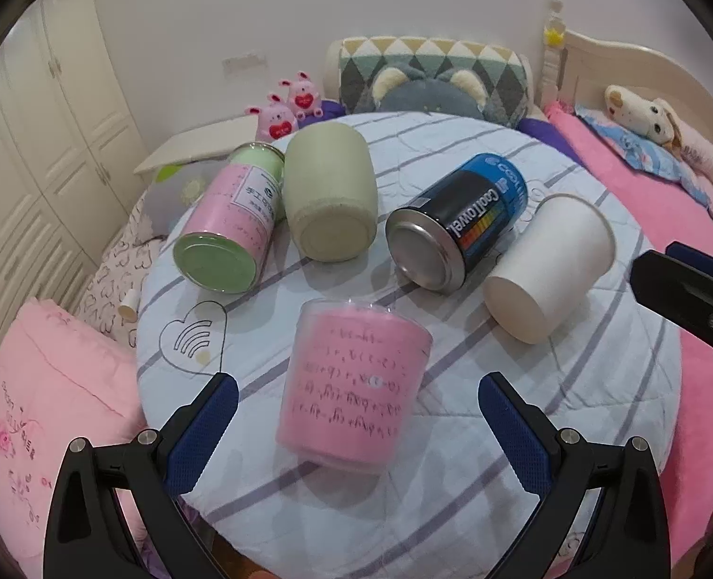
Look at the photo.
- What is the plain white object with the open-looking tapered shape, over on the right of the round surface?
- It looks like a white paper cup lying on its side.
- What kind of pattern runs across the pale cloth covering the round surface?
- Grey diagonal stripes
- Give the range difference of the spot at pixel (501, 74) relative to the pink cup at (353, 387). A rough figure will do. Use a full sentence.
- Along the optical axis, the spot at pixel (501, 74) lies beyond the pink cup at (353, 387) by 58 centimeters.
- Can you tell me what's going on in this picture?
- A black gripper reaches over a round surface covered in quilted fabric, where several cups and cylindrical containers are lying or standing, in a bedroom with soft toys and pink bedding.
- What depth would a depth sensor at the camera report for the spot at pixel (357, 433)? A rough figure will do. Use a full sentence.
- The distance between the lens and the spot at pixel (357, 433) is 10 centimeters.
- How far does the camera sit from the table at (468, 452)? A rough figure will do. Use a full sentence.
- From the viewpoint of this photo, the table at (468, 452) is 13 centimeters away.
